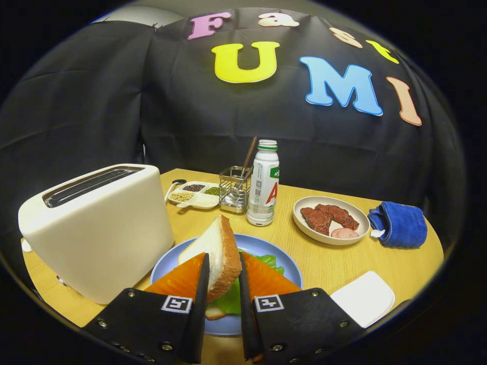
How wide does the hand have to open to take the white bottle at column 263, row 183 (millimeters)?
54 millimeters

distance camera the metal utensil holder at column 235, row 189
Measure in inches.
16.1 inches

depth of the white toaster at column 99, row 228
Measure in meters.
0.132 meters

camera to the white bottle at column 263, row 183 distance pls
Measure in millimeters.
317 millimeters

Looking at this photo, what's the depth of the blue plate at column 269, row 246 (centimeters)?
25.1 centimeters

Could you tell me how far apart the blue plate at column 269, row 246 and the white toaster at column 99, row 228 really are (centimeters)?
24.3 centimeters

